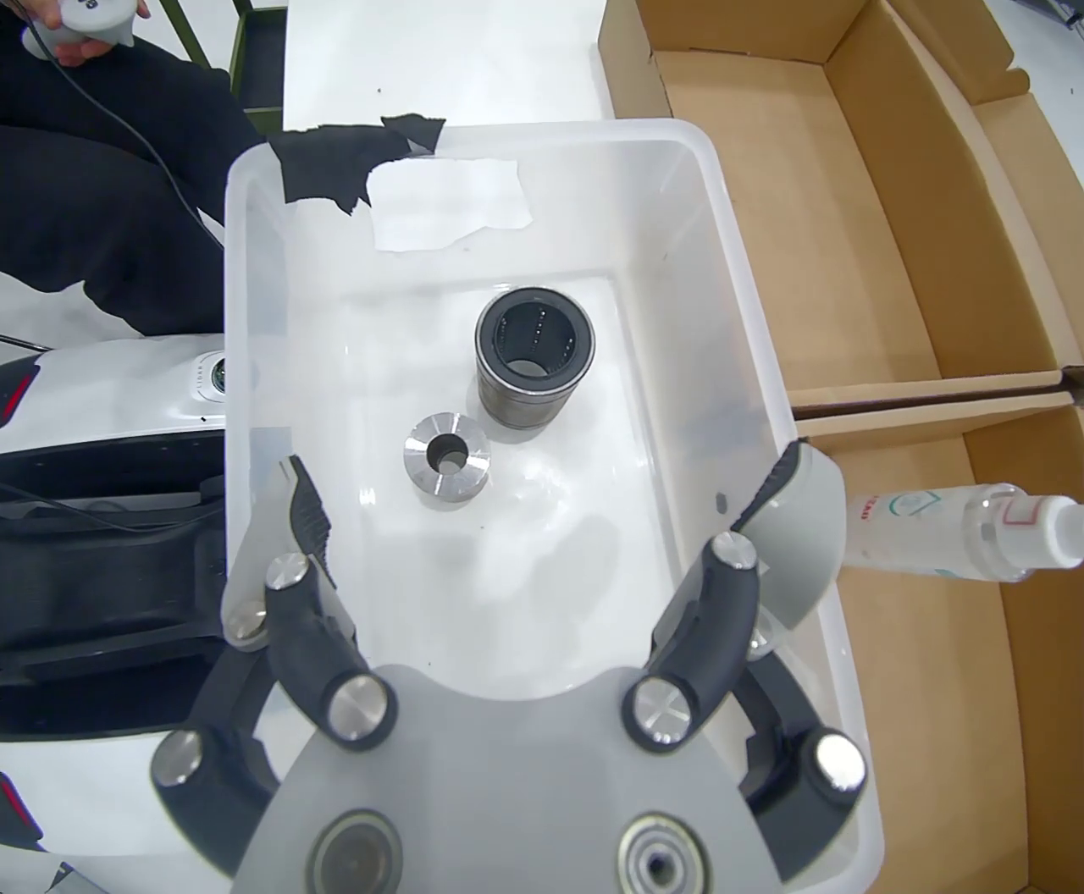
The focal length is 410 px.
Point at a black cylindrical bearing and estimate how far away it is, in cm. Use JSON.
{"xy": [534, 355], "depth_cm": 23.0}
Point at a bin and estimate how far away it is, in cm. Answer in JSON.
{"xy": [473, 133], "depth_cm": 15.7}
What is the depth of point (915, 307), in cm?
26.8
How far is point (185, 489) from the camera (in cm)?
56.3
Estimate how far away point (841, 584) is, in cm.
22.6
